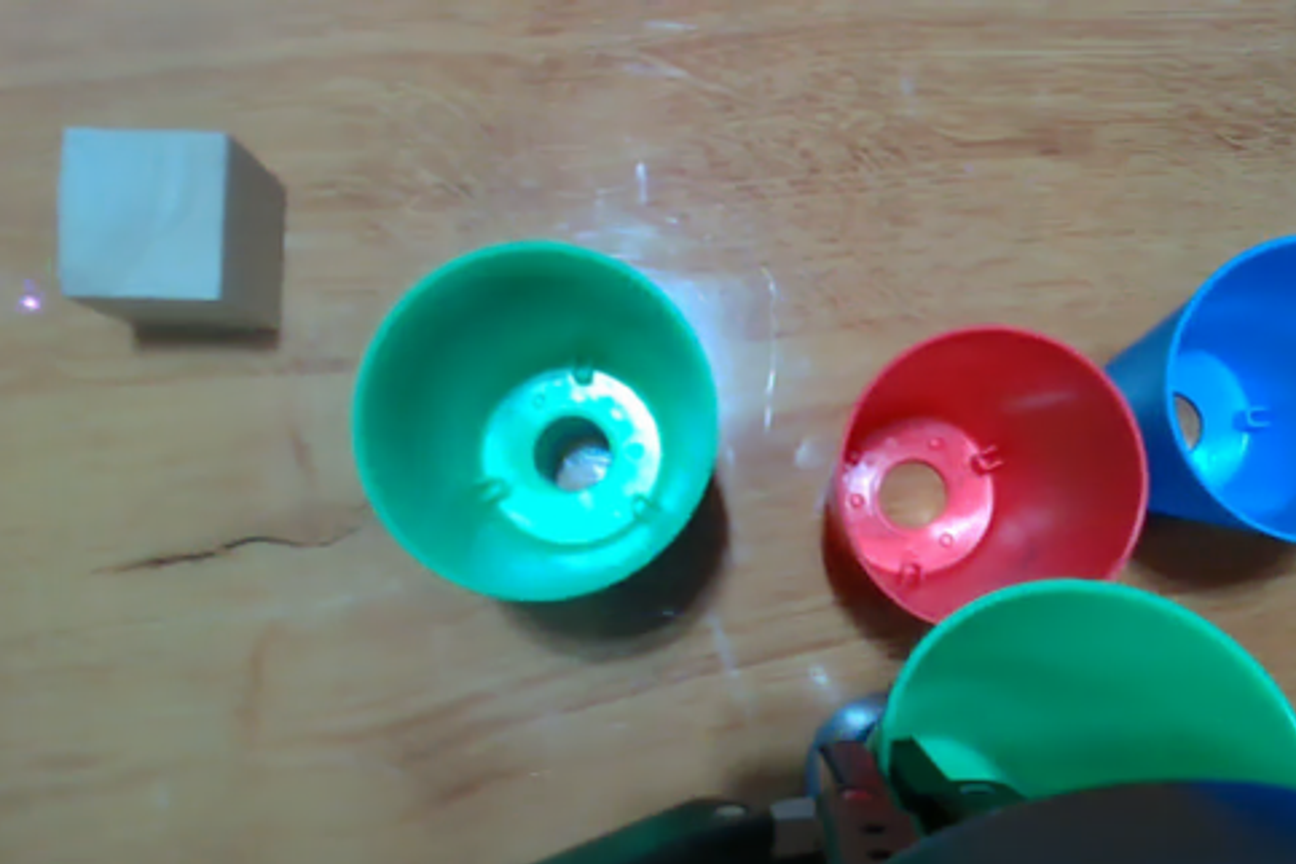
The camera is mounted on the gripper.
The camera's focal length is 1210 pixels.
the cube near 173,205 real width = 65 millimetres
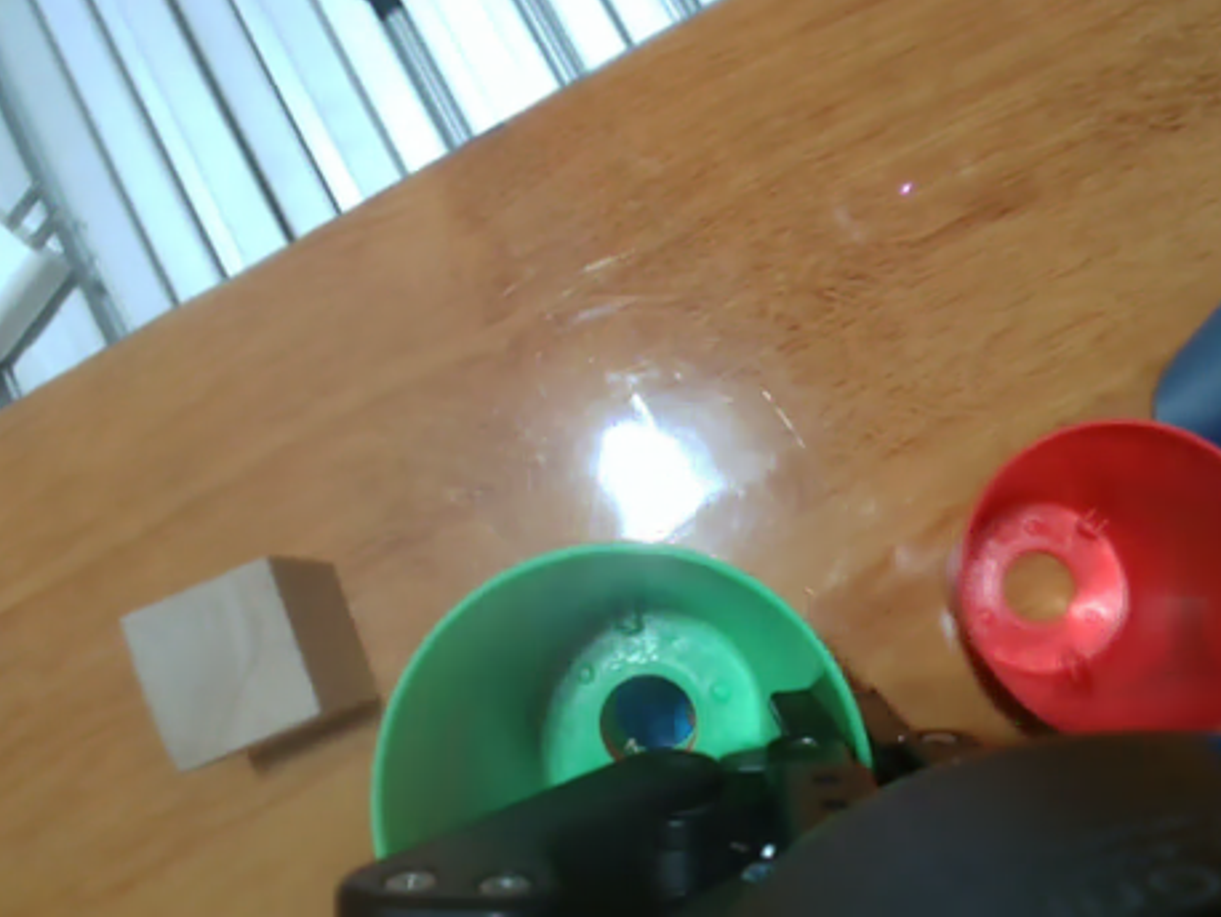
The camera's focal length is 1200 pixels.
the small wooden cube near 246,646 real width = 65 millimetres
